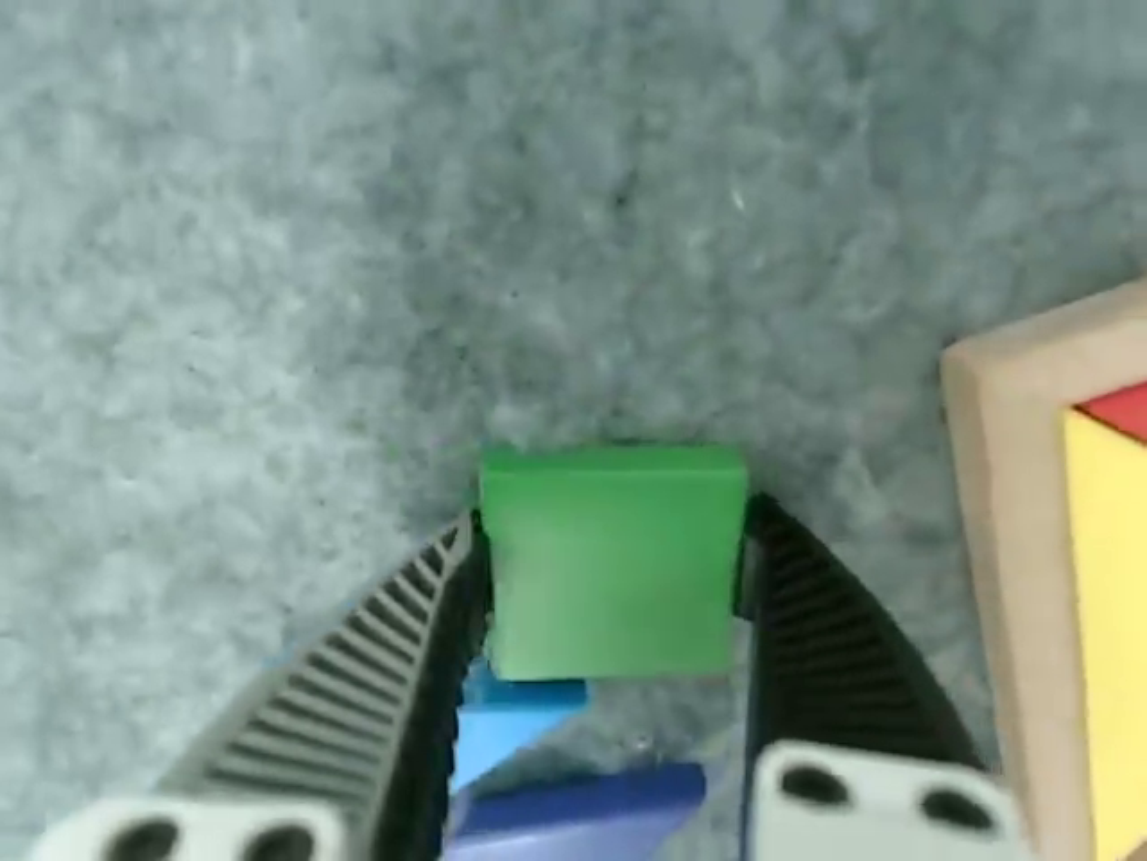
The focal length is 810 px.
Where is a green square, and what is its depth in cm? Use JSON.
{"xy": [613, 565], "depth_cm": 11.8}
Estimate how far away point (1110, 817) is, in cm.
14.0
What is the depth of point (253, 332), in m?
0.106
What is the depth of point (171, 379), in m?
0.108
